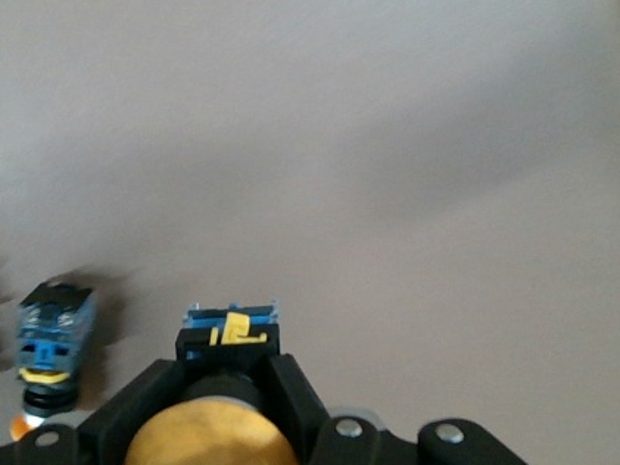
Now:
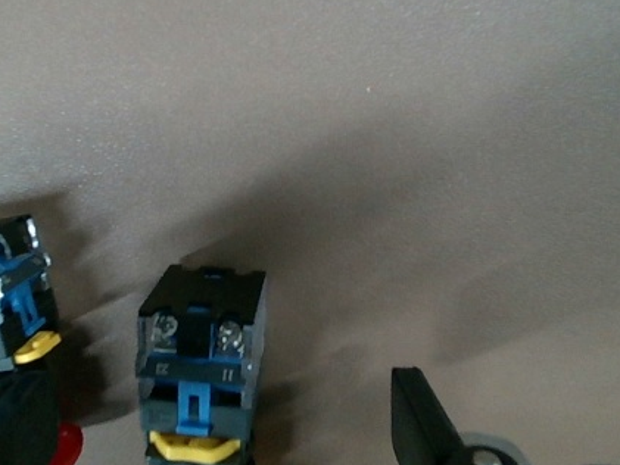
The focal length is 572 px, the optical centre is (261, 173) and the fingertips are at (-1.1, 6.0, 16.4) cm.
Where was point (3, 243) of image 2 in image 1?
out of view
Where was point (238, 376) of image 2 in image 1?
[68, 340]
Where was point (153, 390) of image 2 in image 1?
[24, 346]
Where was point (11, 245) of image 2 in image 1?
out of view
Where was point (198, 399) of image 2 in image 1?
[47, 351]
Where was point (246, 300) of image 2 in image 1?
[77, 302]
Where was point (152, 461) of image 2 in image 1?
[21, 383]
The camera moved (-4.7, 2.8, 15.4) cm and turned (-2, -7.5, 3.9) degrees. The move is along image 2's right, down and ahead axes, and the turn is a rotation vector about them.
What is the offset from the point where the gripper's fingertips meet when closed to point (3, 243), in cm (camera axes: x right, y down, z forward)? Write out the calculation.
In image 1: out of view, so can't triangulate
Estimated depth ≈ 15.9 cm
Right of the camera = (x − centre x) × depth / focal length = (3 − 261) × 15.9 / 572 = -7.2 cm
Down from the camera = (y − centre y) × depth / focal length = (243 − 173) × 15.9 / 572 = 1.9 cm
Offset = (right, down, depth) − fingertips = (-7.2, 1.9, 15.9) − (-1.1, 6.0, 16.4) = (-6.1, -4.1, -0.5) cm
Between the fingers? no
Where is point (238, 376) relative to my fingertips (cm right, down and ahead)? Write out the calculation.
In image 1: (68, 340)
Lens distortion: small
With the camera's turn undone = (68, 340) rotated by (2, 7.5, -3.9) degrees = (160, 323)
Shift in x = 160 − 238 = -78 px
Pixels from centre = 160 − 261 = -101 px
Depth = (focal length × move right − pixels from centre × move ahead) / shift = (572 × (-4.7) − (-101) × 15.4) / (-78) = (-2688.4 − (-1555.4)) / (-78) = -1133 / (-78) = 14.5 cm
Right of the camera = (x − centre x) × depth / focal length = (238 − 261) × 14.5 / 572 = -0.6 cm
Down from the camera = (y − centre y) × depth / focal length = (376 − 173) × 14.5 / 572 = 5.1 cm
Offset = (right, down, depth) − fingertips = (-0.6, 5.1, 14.5) − (-1.1, 6.0, 16.4) = (0.5, -0.9, -1.9) cm
Between the fingers? yes
